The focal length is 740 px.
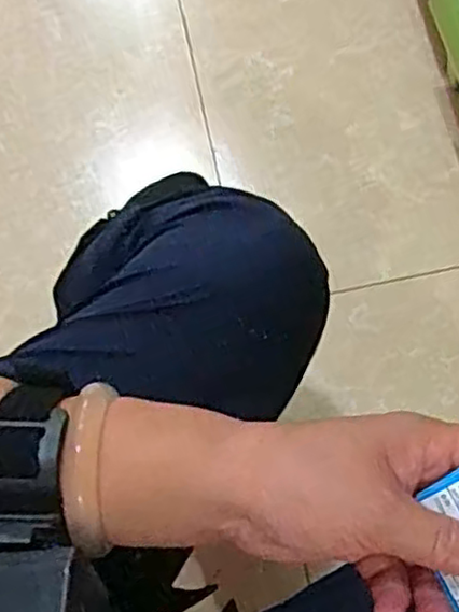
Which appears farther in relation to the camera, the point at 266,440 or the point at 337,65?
the point at 337,65

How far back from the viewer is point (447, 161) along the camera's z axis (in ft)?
2.93

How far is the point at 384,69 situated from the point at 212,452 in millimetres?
778

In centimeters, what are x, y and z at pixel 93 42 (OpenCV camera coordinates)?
(-16.4, -32.7, 100.9)

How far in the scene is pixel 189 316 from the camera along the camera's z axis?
1.384 feet

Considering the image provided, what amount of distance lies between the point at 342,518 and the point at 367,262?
615 mm

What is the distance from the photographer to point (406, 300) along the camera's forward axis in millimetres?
820

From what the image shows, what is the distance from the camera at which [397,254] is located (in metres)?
0.85

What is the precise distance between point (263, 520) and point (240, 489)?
1.4cm

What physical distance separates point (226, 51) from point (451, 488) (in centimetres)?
81.0

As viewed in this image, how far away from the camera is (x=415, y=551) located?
0.829 ft

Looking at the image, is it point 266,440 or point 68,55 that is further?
point 68,55

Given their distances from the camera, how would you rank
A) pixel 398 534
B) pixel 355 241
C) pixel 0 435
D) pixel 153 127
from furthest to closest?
pixel 153 127
pixel 355 241
pixel 0 435
pixel 398 534

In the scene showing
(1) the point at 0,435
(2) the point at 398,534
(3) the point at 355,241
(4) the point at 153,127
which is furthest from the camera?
(4) the point at 153,127

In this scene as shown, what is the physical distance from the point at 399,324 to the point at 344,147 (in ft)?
0.77

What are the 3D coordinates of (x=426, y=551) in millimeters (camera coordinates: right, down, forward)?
(71, 89, 252)

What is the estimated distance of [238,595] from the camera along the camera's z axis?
18.25 inches

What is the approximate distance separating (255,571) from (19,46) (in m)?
0.79

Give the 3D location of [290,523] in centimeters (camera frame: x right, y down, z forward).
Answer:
(2.2, 7.9, 25.9)

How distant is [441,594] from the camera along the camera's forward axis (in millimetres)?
275

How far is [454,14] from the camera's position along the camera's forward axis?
769mm

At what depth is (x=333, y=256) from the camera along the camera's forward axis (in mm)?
850

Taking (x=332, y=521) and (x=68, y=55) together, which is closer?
(x=332, y=521)
